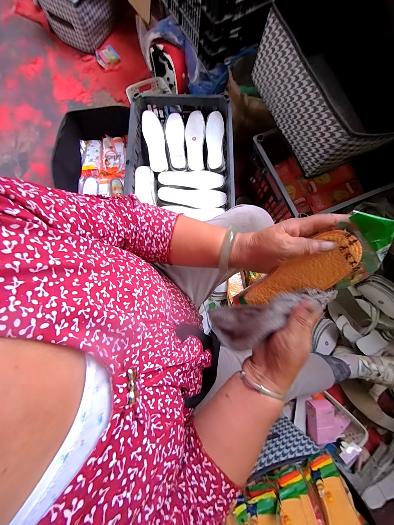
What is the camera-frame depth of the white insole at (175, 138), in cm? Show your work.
Edges: (174, 112), (177, 170)
True size across the view: about 20.7 cm
Size in the image = sqrt((177 - 174)^2 + (170 - 112)^2) = 58 px
Focal length: about 190 px
Distance from the camera = focal length * true size / size in the image = 190 * 20.7 / 58 = 67.8 cm
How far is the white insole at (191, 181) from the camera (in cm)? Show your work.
Edges: (157, 180), (224, 180)
True size across the view: about 23.1 cm
Size in the image = 224 - 157 = 67 px
Distance from the camera = focal length * true size / size in the image = 190 * 23.1 / 67 = 65.5 cm
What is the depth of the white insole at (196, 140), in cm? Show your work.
Edges: (195, 110), (194, 170)
True size across the view: about 21.4 cm
Size in the image = sqrt((195 - 194)^2 + (170 - 110)^2) = 60 px
Distance from the camera = focal length * true size / size in the image = 190 * 21.4 / 60 = 67.8 cm
